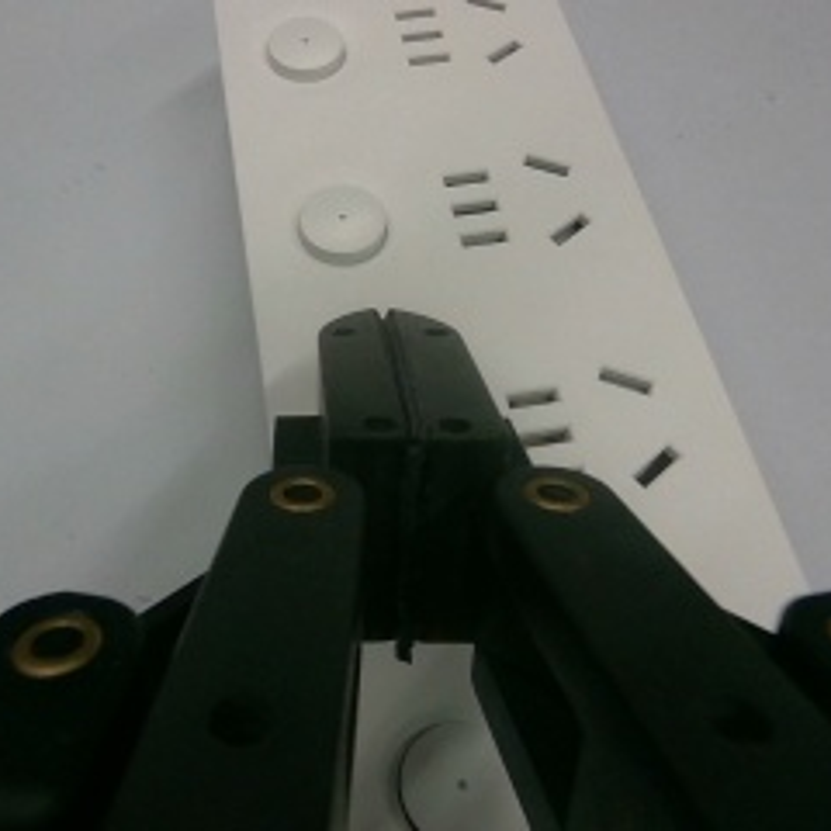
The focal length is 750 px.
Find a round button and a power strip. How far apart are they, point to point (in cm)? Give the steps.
Round button: pixel (341, 223), depth: about 12.6 cm
Power strip: pixel (562, 261), depth: about 12.3 cm
Gap in the image plane: about 3.7 cm
Depth gap = 12.6 - 12.3 = 0.3 cm
Total distance = sqrt(gap in the image plane^2 + depth gap^2) = sqrt(3.7^2 + 0.3^2) = 3.7 cm
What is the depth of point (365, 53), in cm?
14.6
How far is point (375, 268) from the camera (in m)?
0.124
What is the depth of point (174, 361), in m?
0.151
